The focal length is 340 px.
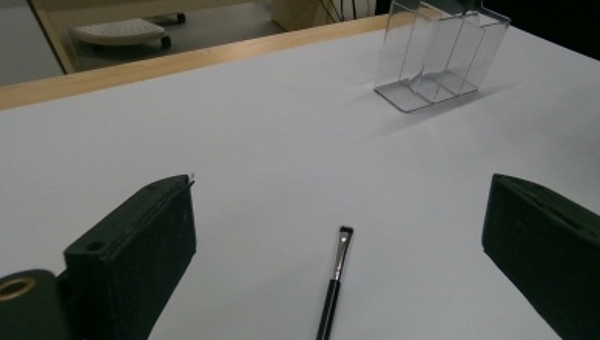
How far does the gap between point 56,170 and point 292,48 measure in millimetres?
322

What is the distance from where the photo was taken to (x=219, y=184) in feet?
0.916

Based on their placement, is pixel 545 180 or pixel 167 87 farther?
pixel 167 87

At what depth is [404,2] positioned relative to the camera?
13.36 inches

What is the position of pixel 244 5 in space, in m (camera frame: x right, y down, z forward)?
(-0.381, -1.127, 2.293)

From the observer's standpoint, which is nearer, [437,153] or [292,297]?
[292,297]

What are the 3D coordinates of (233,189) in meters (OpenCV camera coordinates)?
(-0.054, 0.016, 0.276)

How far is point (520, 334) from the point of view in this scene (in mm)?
199

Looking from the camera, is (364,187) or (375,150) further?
(375,150)

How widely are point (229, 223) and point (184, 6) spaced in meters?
1.360

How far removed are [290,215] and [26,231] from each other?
188 millimetres

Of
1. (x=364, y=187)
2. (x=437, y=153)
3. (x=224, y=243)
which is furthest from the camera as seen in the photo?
(x=437, y=153)

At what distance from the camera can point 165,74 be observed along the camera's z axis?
0.441 metres

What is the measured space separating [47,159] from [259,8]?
2.247m

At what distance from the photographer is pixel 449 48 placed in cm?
33.1

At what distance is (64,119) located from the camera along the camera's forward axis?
1.095 feet

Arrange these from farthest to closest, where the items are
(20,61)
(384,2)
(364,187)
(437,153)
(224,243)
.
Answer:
(384,2) → (20,61) → (437,153) → (364,187) → (224,243)

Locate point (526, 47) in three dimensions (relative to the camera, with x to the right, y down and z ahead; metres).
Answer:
(0.355, -0.192, 0.515)

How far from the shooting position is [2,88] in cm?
40.4

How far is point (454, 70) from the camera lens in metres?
0.358

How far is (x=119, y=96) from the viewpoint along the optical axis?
36.6 centimetres

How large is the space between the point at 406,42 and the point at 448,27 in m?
0.040

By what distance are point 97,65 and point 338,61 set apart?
161.5cm
